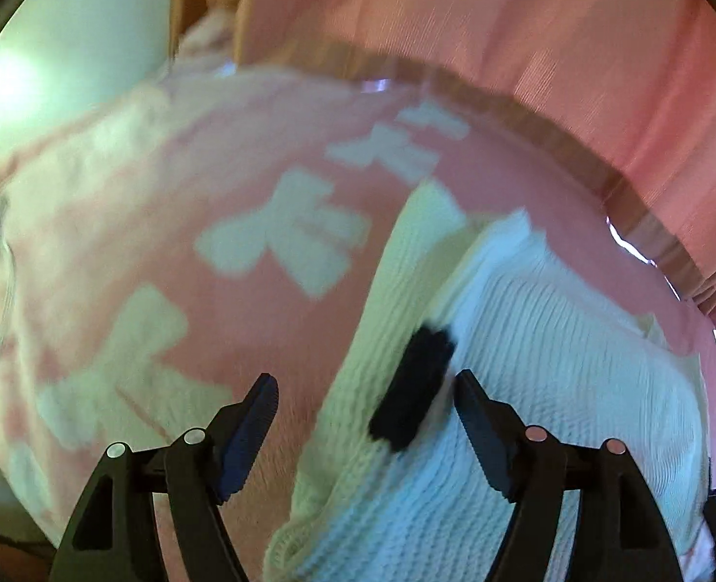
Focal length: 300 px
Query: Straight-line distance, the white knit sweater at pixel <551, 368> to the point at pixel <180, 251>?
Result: 0.250m.
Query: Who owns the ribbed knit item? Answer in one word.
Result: Unknown
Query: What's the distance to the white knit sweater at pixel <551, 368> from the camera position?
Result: 0.160m.
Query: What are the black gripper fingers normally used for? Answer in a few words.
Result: Grasping and holding objects
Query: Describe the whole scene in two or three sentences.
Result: A pale, ribbed knit item with a black patch lies on a pink surface decorated with light bow-like shapes. Pinkish draped fabric with a brownish edge hangs behind it. Black gripper fingers reach in from the bottom of the view.
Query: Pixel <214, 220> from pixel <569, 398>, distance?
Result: 0.266m.
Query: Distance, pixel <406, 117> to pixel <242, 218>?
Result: 0.264m.
